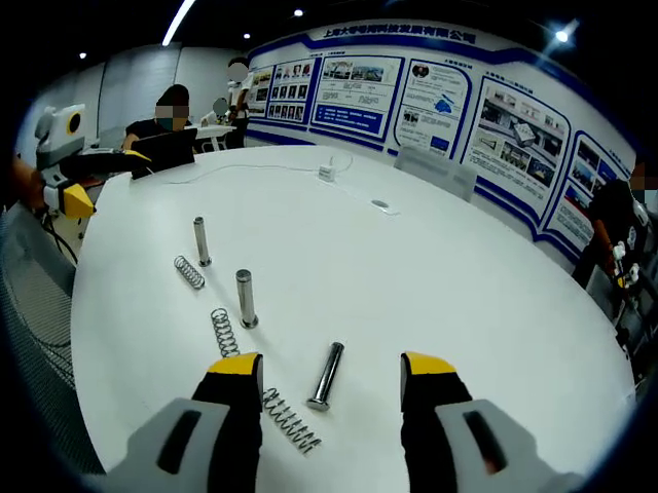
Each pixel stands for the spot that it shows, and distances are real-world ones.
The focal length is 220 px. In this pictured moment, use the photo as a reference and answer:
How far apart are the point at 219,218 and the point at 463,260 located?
0.430 m

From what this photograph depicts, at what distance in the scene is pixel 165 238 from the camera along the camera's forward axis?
0.784ft

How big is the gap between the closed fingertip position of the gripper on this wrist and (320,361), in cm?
4.6

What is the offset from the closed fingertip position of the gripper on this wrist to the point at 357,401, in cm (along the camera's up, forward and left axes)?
(-4.9, 1.1, -1.4)

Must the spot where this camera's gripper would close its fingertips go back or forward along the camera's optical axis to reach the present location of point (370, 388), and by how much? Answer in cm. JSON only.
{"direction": "forward", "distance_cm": 2.1}

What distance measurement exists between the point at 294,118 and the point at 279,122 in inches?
16.07

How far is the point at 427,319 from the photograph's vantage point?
8.57 inches

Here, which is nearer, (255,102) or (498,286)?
(498,286)

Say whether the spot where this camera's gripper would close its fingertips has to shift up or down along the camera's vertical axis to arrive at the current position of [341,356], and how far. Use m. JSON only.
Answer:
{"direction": "down", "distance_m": 0.025}

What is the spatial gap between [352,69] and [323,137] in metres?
1.022

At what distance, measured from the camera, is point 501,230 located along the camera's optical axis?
612 millimetres

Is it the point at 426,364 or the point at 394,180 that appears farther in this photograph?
the point at 394,180

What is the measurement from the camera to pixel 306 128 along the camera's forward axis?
105.90 inches

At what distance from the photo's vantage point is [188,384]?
0.372 ft

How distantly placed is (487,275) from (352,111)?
2.513 metres

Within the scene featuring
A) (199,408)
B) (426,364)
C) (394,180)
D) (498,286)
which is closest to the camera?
(199,408)

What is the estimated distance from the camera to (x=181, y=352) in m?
0.132

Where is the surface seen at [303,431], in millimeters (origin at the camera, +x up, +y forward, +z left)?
(-121, 110, 20)

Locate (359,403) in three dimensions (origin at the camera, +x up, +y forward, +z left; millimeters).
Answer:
(-112, 135, -20)

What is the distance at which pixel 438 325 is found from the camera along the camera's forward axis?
0.702ft

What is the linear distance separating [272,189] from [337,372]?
391mm

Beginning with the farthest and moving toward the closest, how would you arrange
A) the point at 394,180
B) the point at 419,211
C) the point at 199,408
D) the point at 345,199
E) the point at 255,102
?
the point at 255,102, the point at 394,180, the point at 419,211, the point at 345,199, the point at 199,408

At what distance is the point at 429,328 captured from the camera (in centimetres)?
20.8

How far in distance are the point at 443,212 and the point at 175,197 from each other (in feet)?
2.238

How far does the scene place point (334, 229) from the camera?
0.343 m

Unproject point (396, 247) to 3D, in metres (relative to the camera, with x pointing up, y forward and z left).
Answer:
(0.012, 0.337, -0.102)
